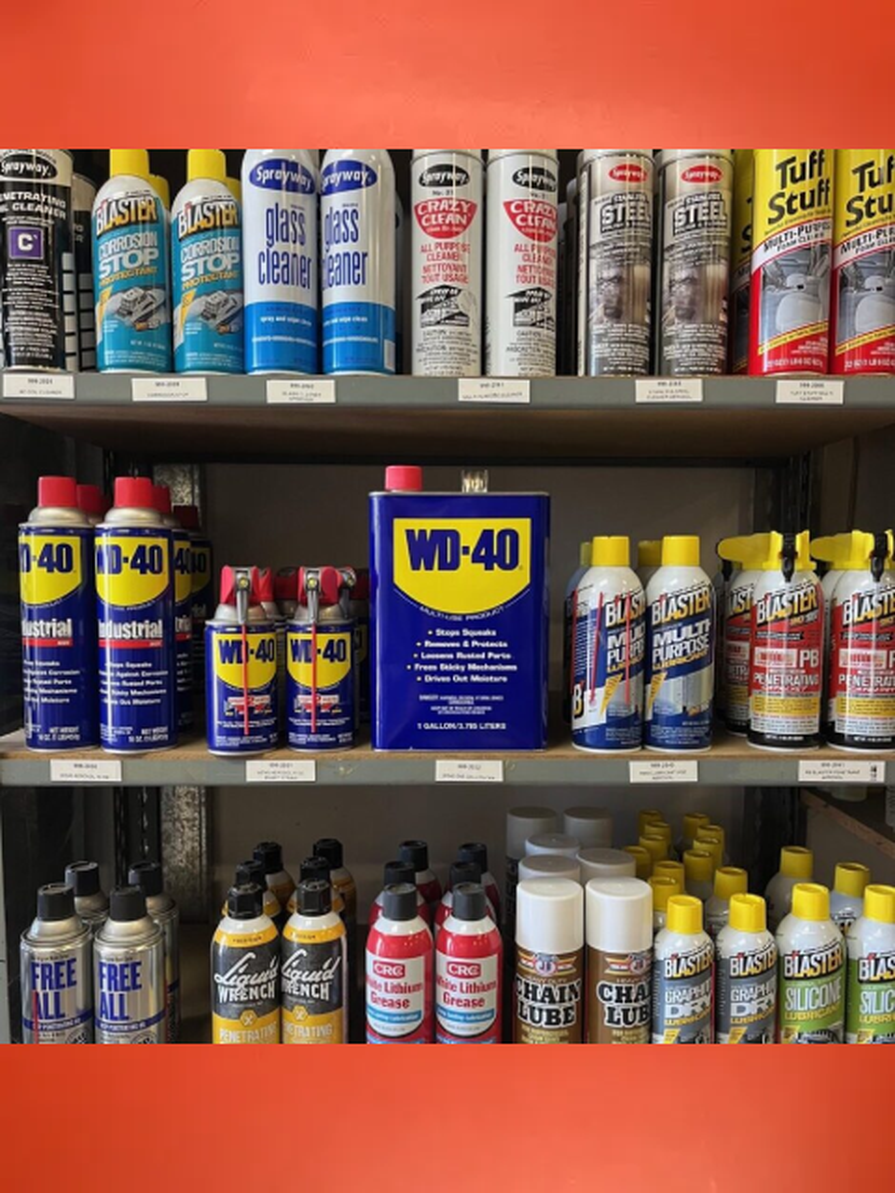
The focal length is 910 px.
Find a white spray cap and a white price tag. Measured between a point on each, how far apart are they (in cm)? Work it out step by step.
White spray cap: pixel (549, 916), depth ≈ 80.6 cm
White price tag: pixel (839, 770), depth ≈ 79.8 cm
Difference in the image plane ≈ 28.6 cm
Depth difference = 80.6 − 79.8 = 0.8 cm
Straight-line distance = √(difference in the image plane² + depth difference²) = √(28.6² + 0.8²) = 28.6 cm
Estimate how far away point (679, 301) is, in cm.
81.6
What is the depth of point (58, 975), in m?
0.80
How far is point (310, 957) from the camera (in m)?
0.81
